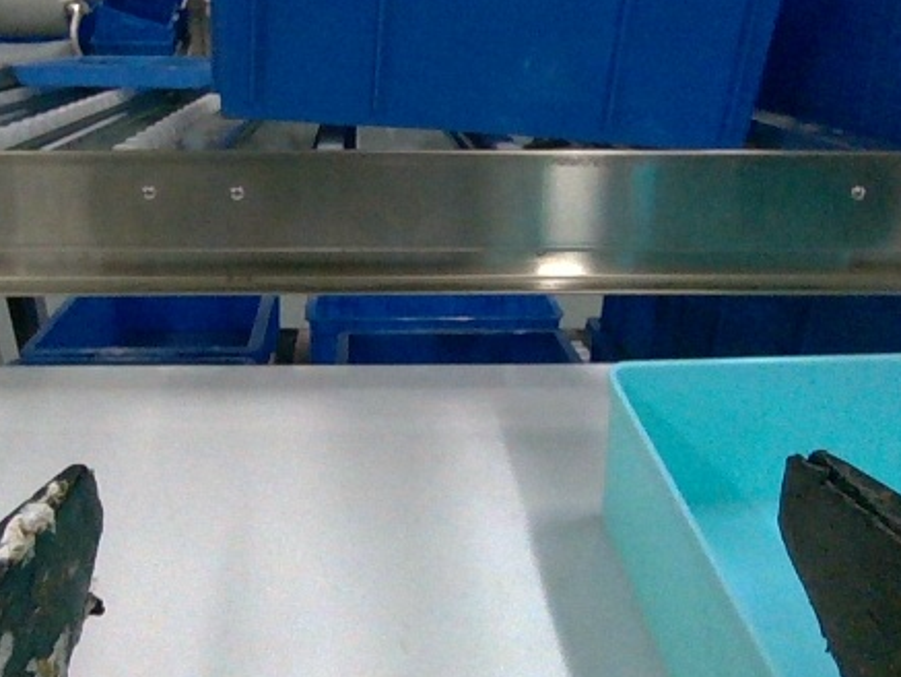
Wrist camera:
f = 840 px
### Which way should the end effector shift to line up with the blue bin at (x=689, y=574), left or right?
right

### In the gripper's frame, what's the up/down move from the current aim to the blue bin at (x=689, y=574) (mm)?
205 down

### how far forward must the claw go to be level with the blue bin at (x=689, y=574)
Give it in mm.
169

